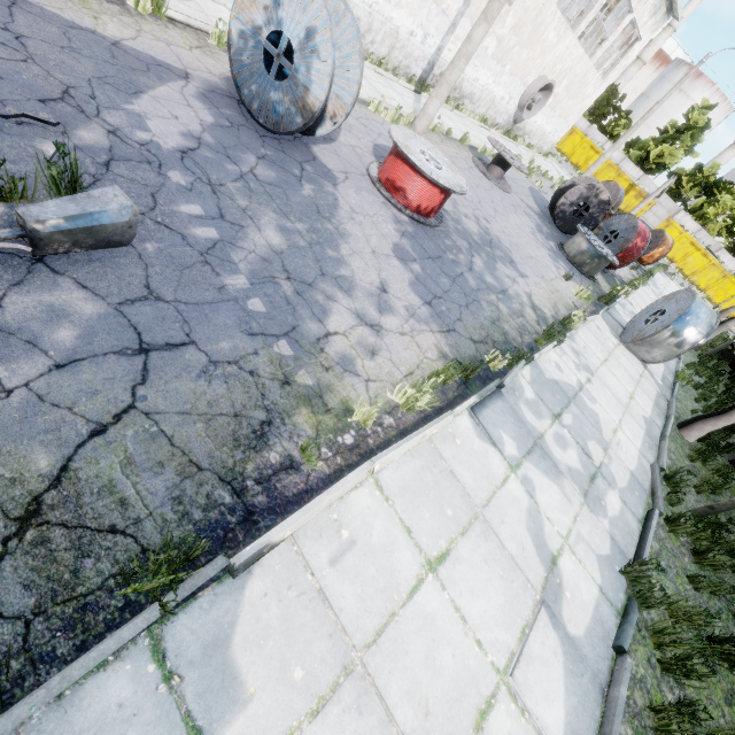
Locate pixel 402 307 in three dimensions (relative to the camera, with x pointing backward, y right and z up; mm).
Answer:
(-5590, 533, 917)

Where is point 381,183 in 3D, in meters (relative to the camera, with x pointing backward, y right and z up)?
(-7.80, 0.30, 3.91)

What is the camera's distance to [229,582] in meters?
2.47

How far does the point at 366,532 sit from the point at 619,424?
671 centimetres

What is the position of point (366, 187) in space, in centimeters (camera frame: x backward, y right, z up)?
(-740, -1, 362)

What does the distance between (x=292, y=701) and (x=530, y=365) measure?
19.9 ft

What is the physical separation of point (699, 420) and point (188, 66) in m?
13.2

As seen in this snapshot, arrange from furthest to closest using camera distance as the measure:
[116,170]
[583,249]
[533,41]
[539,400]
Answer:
[533,41], [583,249], [539,400], [116,170]

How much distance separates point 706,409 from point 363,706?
13723 mm

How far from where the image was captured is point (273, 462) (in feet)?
10.2

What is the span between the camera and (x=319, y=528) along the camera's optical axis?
3.01 metres

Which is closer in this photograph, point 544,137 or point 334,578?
point 334,578

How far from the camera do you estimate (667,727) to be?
3.51m

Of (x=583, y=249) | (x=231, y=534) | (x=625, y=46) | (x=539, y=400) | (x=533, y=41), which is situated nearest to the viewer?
(x=231, y=534)

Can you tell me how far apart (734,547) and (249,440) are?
8.89m

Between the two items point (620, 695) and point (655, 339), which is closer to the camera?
point (620, 695)

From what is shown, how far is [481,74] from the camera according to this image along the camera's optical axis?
1817 cm

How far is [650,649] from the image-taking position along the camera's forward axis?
4.29m

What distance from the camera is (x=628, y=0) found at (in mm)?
20109

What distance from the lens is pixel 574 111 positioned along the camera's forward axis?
26.7 meters

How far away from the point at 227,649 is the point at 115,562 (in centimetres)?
87

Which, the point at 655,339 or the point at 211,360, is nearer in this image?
the point at 211,360

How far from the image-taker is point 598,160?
82.3 feet
